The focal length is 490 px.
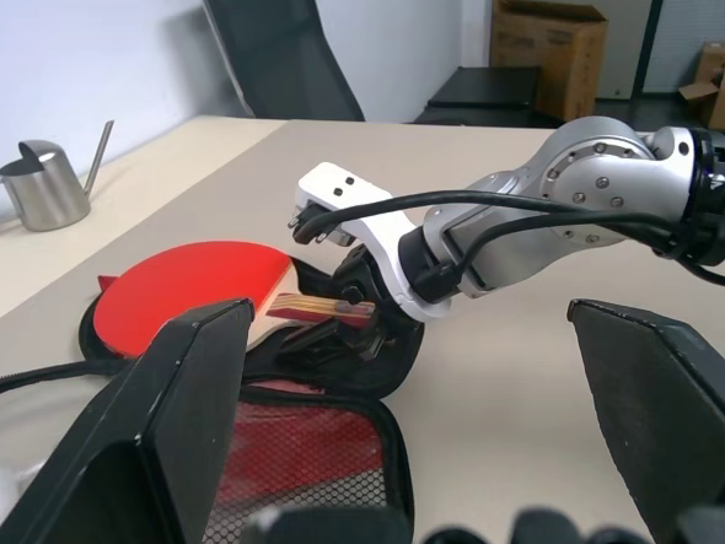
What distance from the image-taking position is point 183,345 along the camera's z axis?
0.236 feet

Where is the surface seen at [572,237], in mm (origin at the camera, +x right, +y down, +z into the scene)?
(104, -17, 239)

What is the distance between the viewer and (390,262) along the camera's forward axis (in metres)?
0.273

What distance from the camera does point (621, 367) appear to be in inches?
3.28

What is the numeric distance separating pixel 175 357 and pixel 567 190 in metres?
0.203

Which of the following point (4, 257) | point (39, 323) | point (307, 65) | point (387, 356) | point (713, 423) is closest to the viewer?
point (713, 423)

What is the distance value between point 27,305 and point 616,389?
1.600 ft

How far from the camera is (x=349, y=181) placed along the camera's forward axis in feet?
0.957

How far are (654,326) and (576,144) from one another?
169 millimetres

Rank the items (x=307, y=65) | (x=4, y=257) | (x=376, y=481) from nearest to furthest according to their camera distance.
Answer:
(x=376, y=481), (x=4, y=257), (x=307, y=65)

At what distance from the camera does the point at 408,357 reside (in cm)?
32.5

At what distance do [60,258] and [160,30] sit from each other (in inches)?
19.02

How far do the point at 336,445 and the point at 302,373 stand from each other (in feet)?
0.189

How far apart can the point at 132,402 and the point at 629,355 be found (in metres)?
0.077

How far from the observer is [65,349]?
372 mm

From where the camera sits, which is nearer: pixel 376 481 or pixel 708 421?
pixel 708 421

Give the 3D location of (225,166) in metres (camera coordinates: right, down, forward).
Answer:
(-0.191, -0.148, 0.682)

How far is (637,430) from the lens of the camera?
78 mm

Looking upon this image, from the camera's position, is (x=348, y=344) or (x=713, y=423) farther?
(x=348, y=344)

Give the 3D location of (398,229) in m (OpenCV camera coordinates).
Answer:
(0.021, -0.025, 0.285)

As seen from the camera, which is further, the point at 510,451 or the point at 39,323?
the point at 39,323

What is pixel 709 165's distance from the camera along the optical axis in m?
0.209

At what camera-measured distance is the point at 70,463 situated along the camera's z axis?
0.186 ft
